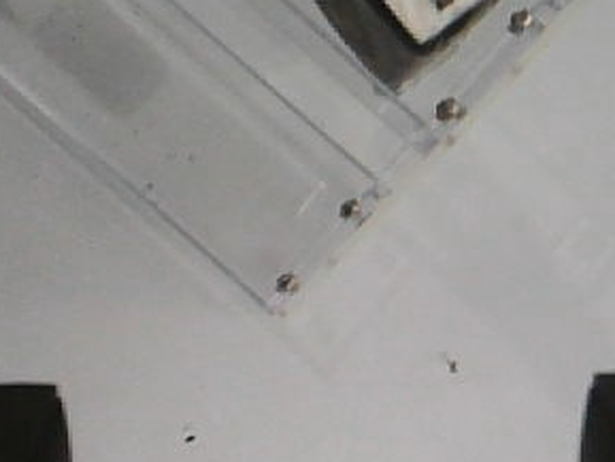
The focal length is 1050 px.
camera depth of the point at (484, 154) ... 35.9 cm
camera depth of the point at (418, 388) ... 34.8 cm
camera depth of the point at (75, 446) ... 33.4 cm
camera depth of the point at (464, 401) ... 34.9 cm
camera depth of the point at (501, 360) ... 35.2 cm
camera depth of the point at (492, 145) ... 36.0 cm
